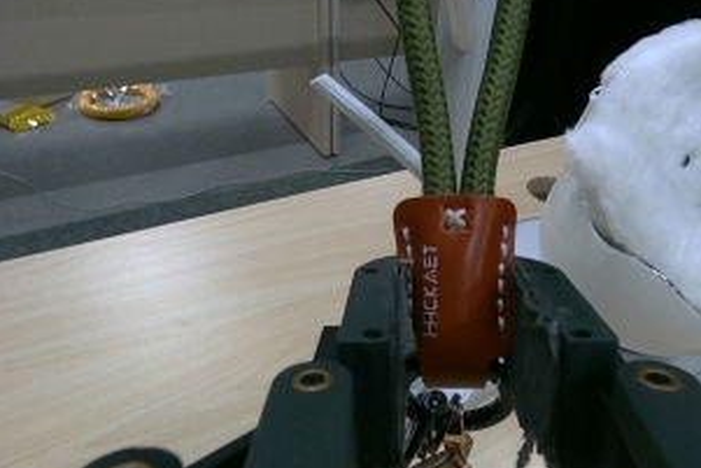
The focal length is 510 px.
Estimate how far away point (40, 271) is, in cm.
32.4
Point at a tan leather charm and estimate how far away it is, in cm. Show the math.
Position in the image: (452, 229)
Opposite edges: (455, 196), (455, 385)
Apparent size = 385 - 196 = 189 px
Real size ~ 3.8 cm
Distance = focal length * real size / apparent size = 510 * 3.8 / 189 = 10.3 cm
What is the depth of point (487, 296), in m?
0.101
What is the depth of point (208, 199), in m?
1.482
